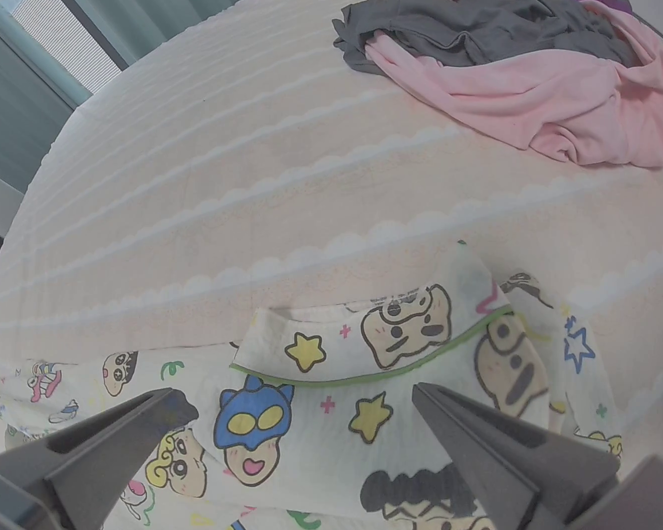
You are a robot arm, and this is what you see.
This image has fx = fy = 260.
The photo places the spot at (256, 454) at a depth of 12.0 cm.
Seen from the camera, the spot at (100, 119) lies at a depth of 47.8 cm.
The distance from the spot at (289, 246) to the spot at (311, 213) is 3.0 cm.
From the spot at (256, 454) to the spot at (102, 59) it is 190.5 cm.
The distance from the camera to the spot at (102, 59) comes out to 83.8 cm.
